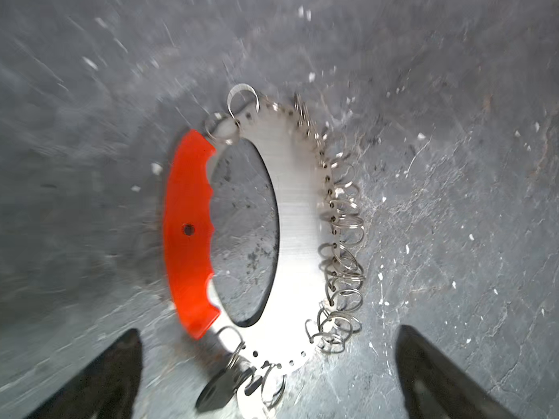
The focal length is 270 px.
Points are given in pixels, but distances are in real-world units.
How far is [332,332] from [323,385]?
0.104ft

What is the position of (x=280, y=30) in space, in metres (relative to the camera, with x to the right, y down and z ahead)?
(0.000, -0.128, 0.198)

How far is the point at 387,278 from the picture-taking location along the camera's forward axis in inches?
8.59

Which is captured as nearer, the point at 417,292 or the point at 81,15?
the point at 81,15

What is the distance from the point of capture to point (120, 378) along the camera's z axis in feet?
0.281

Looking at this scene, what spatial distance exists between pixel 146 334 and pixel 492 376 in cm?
29.5

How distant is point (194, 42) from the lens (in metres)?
0.171

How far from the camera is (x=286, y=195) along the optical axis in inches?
7.44

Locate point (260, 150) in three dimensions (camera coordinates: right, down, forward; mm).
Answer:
(-14, -39, 184)

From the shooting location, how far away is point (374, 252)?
0.215 metres

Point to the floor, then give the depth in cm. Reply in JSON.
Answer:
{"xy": [488, 235], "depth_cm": 27.4}

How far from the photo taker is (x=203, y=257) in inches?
6.44

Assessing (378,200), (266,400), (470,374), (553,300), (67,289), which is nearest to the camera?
(67,289)

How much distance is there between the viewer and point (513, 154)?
12.01 inches

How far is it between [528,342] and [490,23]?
0.330m

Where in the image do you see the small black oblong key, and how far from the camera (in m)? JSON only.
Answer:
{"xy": [216, 389], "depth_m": 0.161}

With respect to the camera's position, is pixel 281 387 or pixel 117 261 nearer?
pixel 117 261

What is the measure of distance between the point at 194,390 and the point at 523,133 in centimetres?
40.9

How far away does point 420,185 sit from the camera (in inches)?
9.53

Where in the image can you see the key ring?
[295,223]
